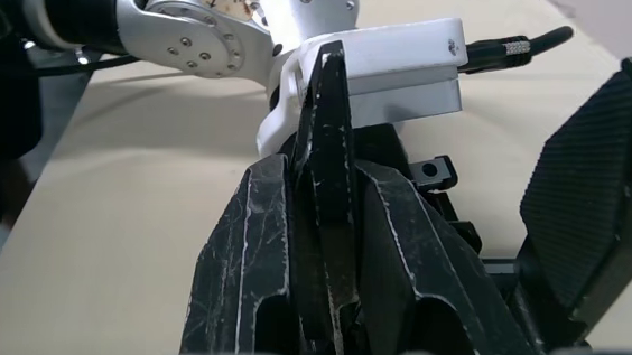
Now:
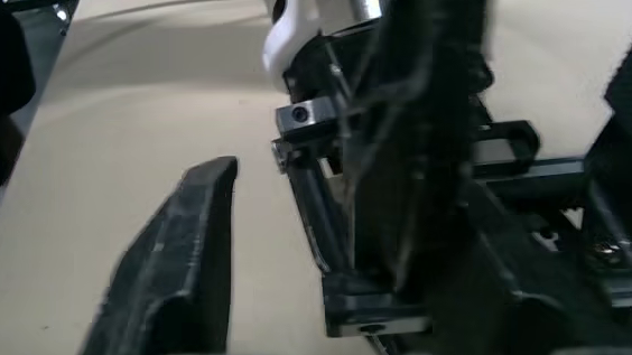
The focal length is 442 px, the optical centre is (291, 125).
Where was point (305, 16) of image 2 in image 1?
[292, 111]
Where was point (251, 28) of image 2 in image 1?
[255, 102]
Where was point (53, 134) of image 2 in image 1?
[61, 189]
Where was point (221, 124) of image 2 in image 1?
[217, 192]
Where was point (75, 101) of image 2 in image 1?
[86, 159]
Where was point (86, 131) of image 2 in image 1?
[93, 188]
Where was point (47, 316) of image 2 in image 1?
out of view
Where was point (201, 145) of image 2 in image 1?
[197, 210]
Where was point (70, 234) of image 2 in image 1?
[65, 287]
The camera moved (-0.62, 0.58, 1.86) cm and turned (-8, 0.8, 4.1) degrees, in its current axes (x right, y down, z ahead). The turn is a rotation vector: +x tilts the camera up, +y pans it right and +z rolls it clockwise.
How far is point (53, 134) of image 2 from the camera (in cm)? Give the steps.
Same point in image 1: (61, 189)
Lens distortion: small
With the camera's turn undone = (61, 189) rotated by (8, -0.8, -4.1) degrees = (59, 143)
Disparity in y = 143 - 134 = 9 px, too small to triangulate
Estimated depth ~ 22.5 cm
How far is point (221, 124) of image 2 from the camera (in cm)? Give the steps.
Same point in image 1: (217, 192)
Lens distortion: small
With the camera's turn undone = (217, 192) rotated by (8, -0.8, -4.1) degrees = (214, 135)
Disparity in y = 135 - 124 = 11 px
Pixels from centre = 135 - 125 = 10 px
Depth = (focal length * move down - pixels from centre * move ahead) / disparity = (442 * 0.58 - 10 * 1.86) / 11 = (256.36 - 18.6) / 11 = 237.76 / 11 = 21.6 cm
